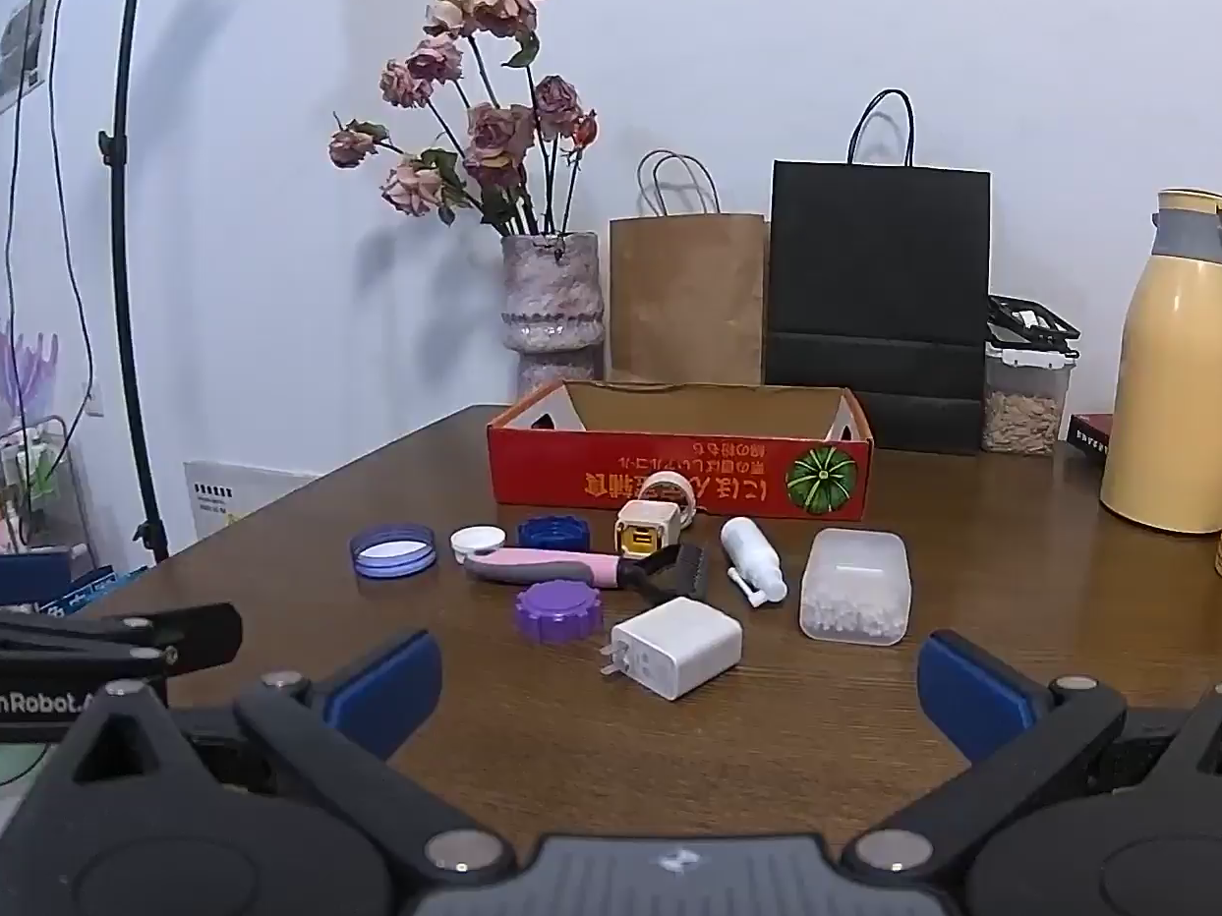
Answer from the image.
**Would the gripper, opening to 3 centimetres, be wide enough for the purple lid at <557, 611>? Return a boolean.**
False

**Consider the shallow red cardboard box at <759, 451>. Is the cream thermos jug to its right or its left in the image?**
Right

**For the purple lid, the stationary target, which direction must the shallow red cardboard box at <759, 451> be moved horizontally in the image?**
Left

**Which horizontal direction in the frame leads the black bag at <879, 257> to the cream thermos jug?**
Right

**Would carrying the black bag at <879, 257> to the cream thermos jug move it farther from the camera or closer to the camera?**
Closer

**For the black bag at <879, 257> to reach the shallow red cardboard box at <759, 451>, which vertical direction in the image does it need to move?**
Down

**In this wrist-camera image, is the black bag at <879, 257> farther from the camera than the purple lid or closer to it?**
Farther

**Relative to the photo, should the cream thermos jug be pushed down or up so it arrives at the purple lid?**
Down

